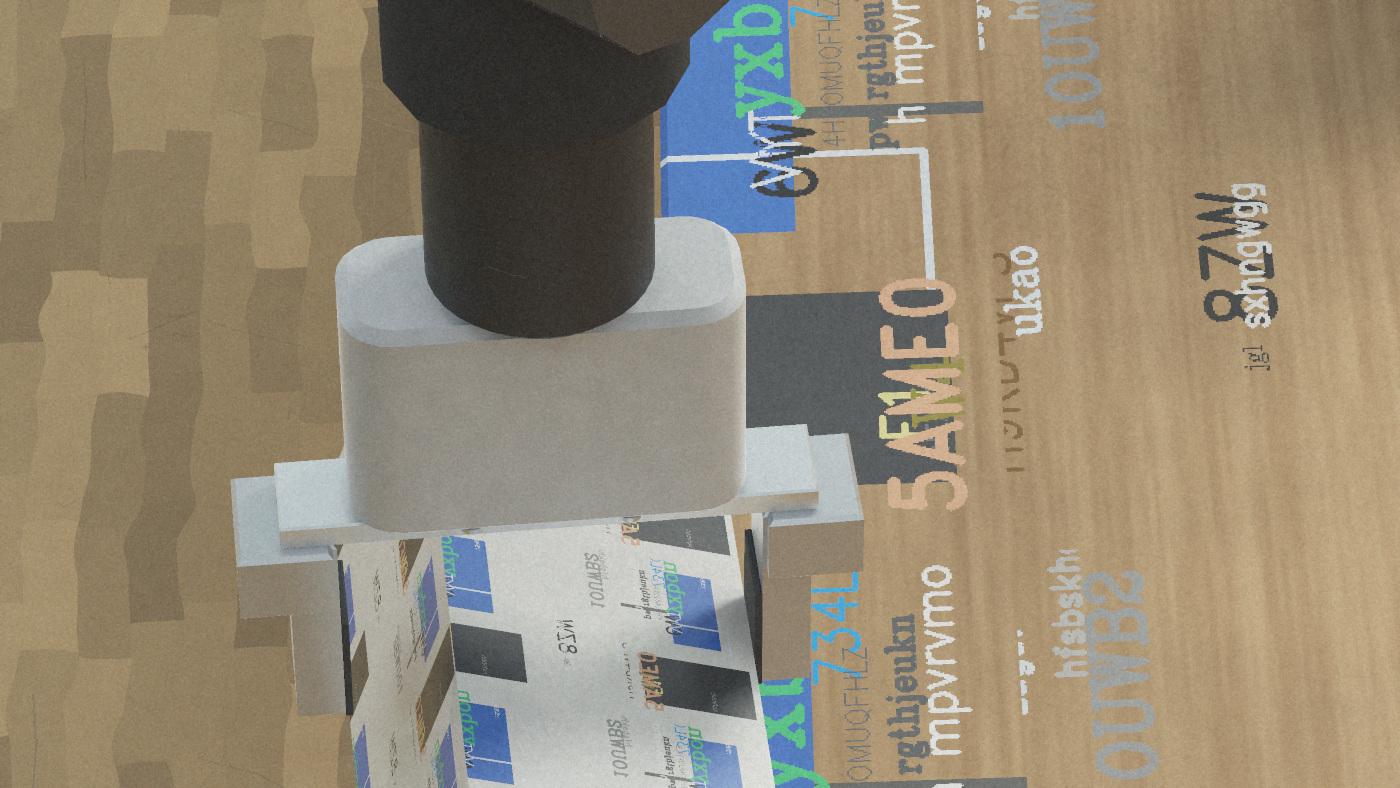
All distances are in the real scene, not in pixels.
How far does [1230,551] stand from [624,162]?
34.6 centimetres

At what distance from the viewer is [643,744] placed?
137.3 cm

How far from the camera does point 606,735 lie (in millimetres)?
1371

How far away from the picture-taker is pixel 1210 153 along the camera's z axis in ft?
5.573

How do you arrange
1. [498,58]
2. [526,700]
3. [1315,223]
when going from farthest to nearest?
[1315,223] > [526,700] > [498,58]

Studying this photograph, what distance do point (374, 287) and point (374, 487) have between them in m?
0.046

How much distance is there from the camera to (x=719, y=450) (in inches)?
53.32

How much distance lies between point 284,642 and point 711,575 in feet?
3.449

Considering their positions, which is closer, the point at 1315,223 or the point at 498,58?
the point at 498,58

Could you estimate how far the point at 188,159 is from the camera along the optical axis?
2.650 metres

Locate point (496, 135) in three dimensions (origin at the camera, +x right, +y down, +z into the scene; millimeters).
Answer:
(-41, -52, 1273)

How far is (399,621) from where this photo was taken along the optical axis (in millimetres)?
1424

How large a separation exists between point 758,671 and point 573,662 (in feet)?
0.151

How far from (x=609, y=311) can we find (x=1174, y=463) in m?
0.333

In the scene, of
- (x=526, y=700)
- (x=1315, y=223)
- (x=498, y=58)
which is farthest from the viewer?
(x=1315, y=223)

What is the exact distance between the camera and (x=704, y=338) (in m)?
1.332

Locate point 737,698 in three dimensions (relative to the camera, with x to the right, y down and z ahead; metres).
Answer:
(0.008, 0.067, 1.394)

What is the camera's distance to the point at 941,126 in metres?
1.709

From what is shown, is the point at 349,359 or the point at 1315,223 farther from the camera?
the point at 1315,223

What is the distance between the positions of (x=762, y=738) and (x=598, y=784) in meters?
0.046

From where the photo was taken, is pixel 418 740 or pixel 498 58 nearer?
pixel 498 58

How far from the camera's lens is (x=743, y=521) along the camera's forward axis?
5.285 ft

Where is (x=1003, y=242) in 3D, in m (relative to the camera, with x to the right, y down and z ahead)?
(0.080, -0.040, 1.678)
